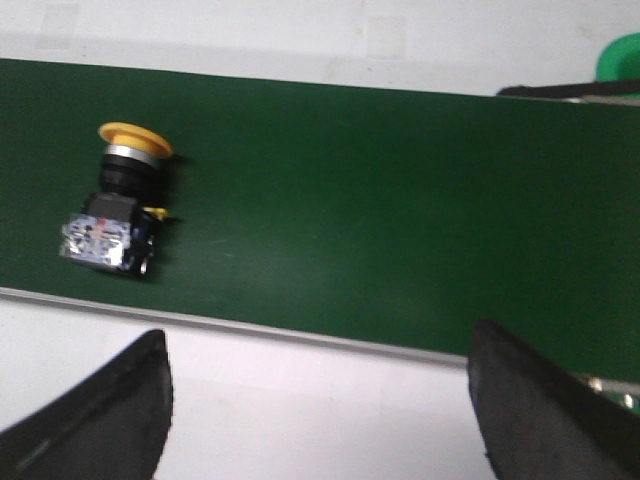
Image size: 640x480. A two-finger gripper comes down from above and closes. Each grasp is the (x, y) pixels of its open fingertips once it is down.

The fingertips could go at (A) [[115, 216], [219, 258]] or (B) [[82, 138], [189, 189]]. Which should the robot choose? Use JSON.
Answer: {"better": "B", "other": "finger_hits_object"}

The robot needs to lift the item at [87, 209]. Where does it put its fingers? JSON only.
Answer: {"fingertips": [[85, 195], [175, 215]]}

